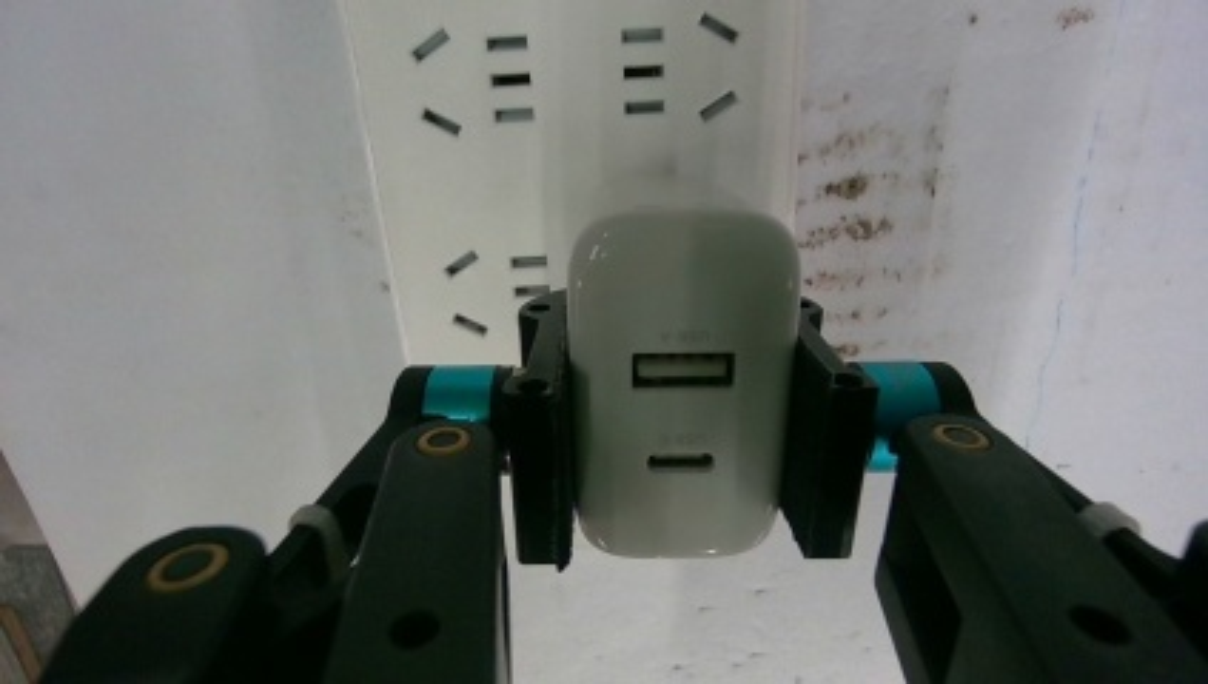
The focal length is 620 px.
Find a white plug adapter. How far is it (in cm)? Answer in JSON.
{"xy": [685, 275], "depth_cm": 8.9}
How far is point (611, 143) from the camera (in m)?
0.122
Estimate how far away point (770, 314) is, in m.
0.090
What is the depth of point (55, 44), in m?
0.137
